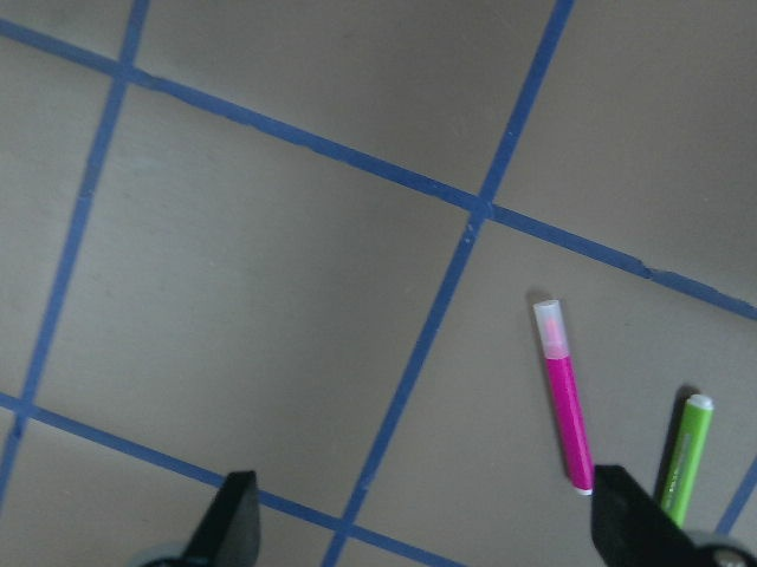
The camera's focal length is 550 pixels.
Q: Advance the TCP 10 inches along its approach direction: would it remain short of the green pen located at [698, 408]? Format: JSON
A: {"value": false}
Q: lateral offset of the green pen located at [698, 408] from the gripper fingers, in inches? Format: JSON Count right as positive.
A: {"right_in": 7.4}
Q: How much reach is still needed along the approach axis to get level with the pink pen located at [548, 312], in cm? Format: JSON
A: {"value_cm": 19.2}
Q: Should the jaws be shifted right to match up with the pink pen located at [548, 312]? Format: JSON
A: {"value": true}
